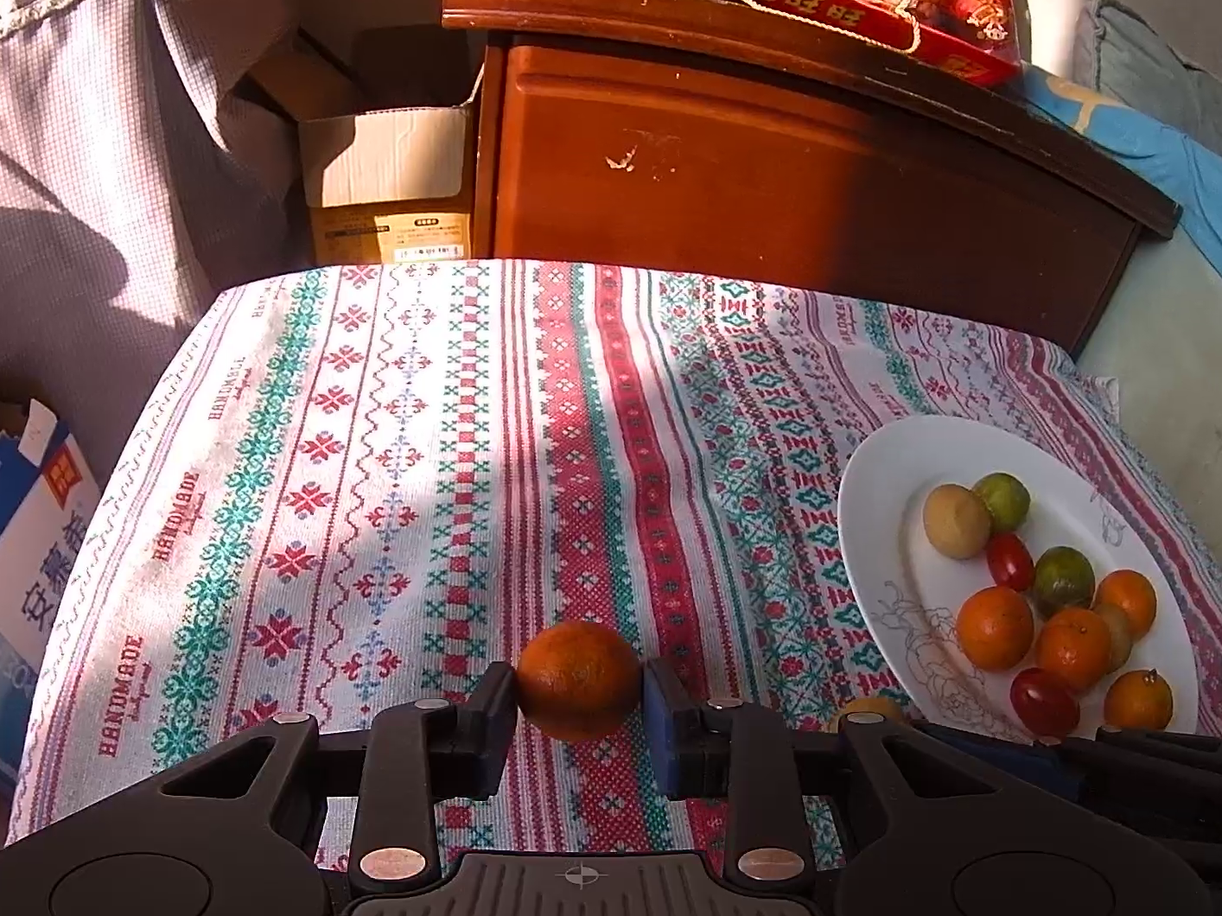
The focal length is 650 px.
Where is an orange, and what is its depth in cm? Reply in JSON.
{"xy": [575, 674], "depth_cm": 14.0}
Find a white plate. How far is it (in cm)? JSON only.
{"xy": [911, 593], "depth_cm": 21.2}
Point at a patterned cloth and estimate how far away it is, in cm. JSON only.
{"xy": [373, 475], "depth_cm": 22.9}
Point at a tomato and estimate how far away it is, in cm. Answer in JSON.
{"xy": [1040, 698], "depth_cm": 17.4}
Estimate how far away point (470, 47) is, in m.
0.55
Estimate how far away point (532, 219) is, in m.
0.32
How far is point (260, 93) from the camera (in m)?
0.35
